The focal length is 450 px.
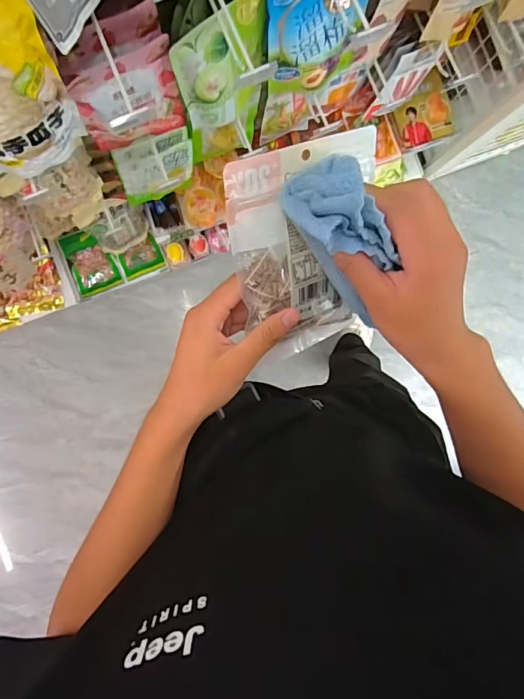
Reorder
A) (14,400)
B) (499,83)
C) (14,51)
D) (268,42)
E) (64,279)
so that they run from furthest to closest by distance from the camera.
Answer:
1. (14,400)
2. (64,279)
3. (499,83)
4. (268,42)
5. (14,51)

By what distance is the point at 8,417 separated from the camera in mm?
1527

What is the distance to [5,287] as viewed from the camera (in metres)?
1.202

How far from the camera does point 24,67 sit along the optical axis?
474mm

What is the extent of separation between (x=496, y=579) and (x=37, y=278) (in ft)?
4.603

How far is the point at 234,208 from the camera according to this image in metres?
0.307

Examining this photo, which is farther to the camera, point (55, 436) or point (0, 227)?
point (55, 436)

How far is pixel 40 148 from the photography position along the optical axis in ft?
1.887

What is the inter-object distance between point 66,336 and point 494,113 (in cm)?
144.7

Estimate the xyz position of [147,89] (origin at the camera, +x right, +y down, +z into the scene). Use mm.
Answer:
(-180, -408, 666)

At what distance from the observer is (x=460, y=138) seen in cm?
134.0

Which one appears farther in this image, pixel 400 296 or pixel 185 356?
pixel 185 356

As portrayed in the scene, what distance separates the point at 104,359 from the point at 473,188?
4.769 ft

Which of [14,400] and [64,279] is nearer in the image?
[64,279]

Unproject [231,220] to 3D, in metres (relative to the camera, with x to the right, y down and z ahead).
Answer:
(-0.022, -0.093, 0.313)

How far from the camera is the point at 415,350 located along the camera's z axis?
0.334 m

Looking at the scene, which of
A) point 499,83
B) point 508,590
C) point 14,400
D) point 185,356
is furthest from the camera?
point 14,400

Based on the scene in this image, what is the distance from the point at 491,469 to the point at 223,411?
25.5 centimetres

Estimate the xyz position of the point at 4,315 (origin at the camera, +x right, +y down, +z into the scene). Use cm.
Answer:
(-81.9, -11.1, 137.0)

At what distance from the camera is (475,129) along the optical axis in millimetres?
1273

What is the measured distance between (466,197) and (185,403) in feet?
5.308

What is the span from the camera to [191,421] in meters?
0.359

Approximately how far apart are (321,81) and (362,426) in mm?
669
